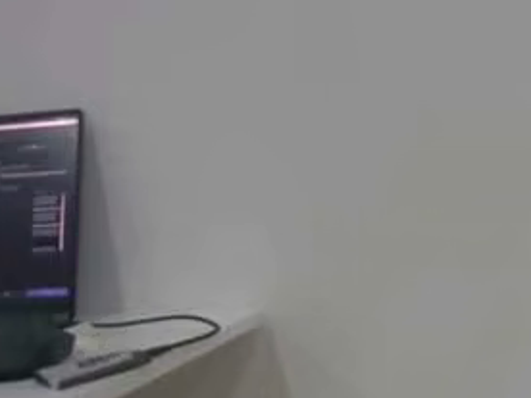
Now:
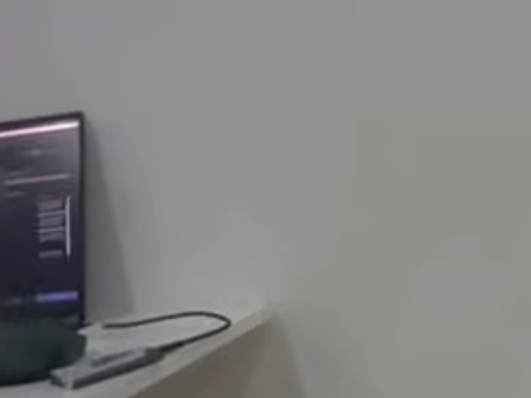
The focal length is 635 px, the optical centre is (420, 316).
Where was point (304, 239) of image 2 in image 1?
[298, 247]
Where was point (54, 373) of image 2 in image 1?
[40, 373]
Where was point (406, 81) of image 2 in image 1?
[406, 96]
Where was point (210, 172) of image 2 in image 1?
[207, 175]
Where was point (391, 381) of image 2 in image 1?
[377, 392]
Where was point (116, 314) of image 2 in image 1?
[105, 313]
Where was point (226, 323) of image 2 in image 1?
[214, 329]
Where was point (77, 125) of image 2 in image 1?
[76, 122]
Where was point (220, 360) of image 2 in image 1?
[208, 363]
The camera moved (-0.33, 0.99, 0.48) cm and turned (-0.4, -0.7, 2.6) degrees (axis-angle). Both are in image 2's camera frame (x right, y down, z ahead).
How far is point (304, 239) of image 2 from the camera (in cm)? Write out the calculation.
Match in image 1: (298, 247)
Lens distortion: small
With the camera's turn undone = (298, 247) rotated by (0.4, 0.7, -2.6) degrees = (303, 248)
Shift in y = 248 - 239 = 9 px, too small to triangulate
Depth ~ 73.0 cm
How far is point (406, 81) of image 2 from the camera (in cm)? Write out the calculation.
Match in image 1: (406, 96)
Lens distortion: small
With the camera's turn undone = (406, 96) rotated by (0.4, 0.7, -2.6) degrees = (404, 92)
Shift in y = 92 - 81 = 11 px
Pixels from centre = 92 - 316 = -224 px
Depth = (focal length * move down - pixels from centre * move ahead) / shift = (635 * 0.99 - (-224) * 0.48) / 11 = (628.65 - (-107.52)) / 11 = 736.17 / 11 = 66.9 cm
